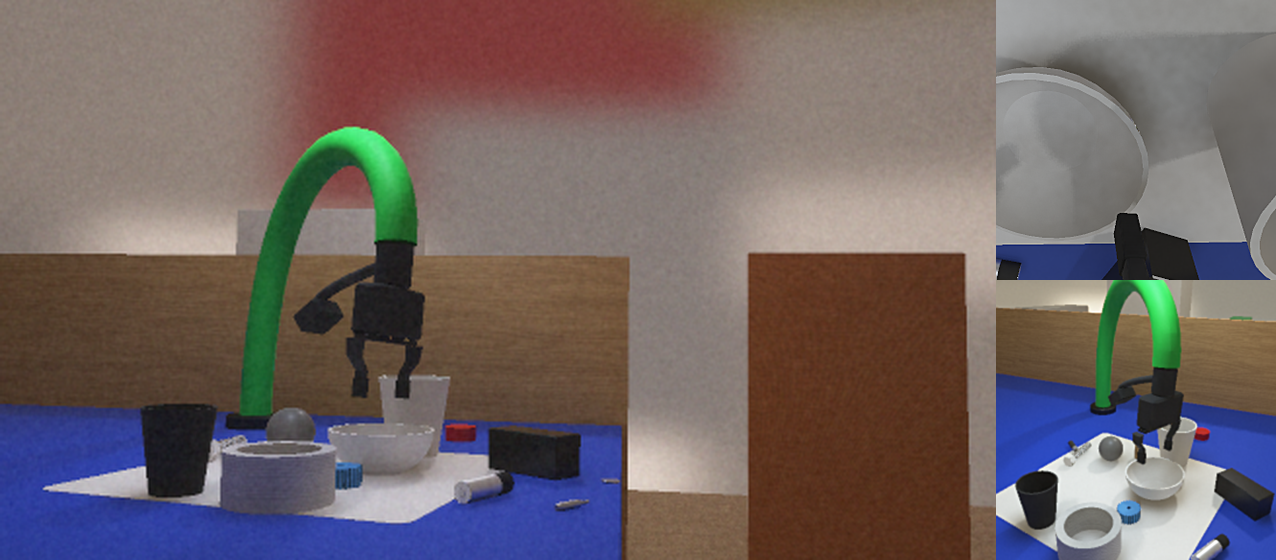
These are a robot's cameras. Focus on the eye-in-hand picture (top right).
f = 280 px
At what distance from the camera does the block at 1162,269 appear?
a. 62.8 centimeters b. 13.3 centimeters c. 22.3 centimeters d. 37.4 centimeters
c.
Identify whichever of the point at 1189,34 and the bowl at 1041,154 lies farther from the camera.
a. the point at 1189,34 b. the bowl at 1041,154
b.
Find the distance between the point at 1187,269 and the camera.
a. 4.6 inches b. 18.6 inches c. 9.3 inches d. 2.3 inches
c.
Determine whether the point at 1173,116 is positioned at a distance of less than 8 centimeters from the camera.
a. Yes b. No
b.
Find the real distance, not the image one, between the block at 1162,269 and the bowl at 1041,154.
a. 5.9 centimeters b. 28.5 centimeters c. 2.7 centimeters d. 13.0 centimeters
d.
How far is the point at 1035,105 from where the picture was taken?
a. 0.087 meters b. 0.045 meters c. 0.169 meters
c.
